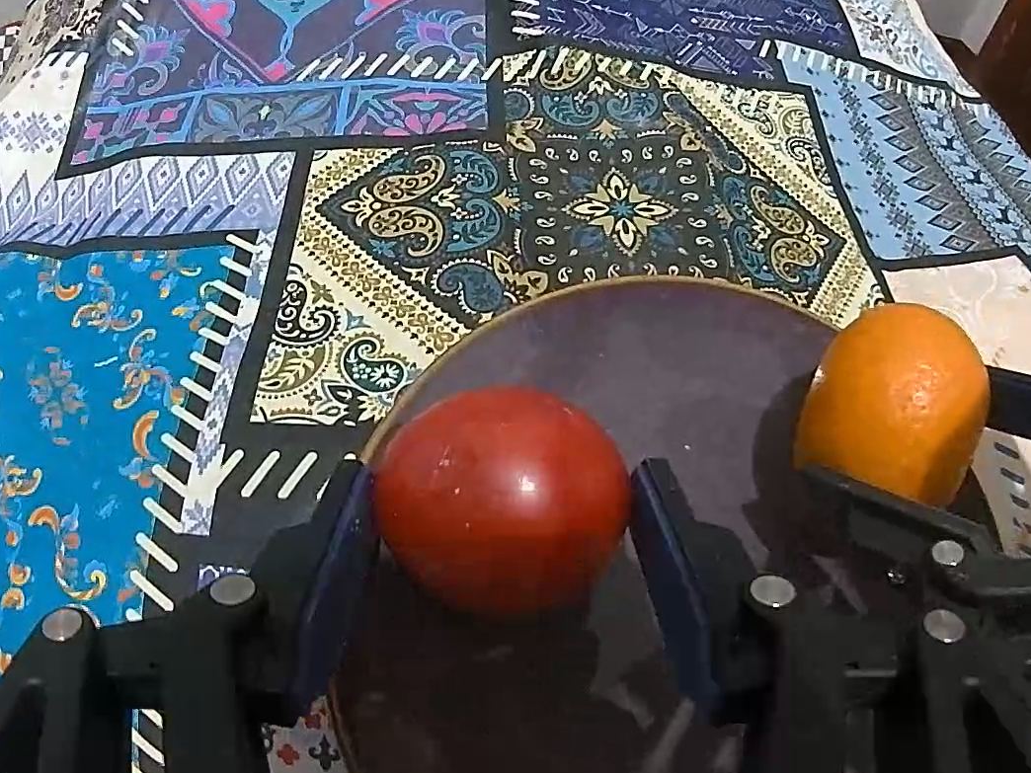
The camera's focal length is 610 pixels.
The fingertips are 3 centimeters off the work surface.
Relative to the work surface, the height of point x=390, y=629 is 3 centimeters.
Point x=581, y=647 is 2 centimeters above the work surface.
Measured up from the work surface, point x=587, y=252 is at 0 centimeters.
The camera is 16 centimeters above the work surface.
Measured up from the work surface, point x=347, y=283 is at 0 centimeters.
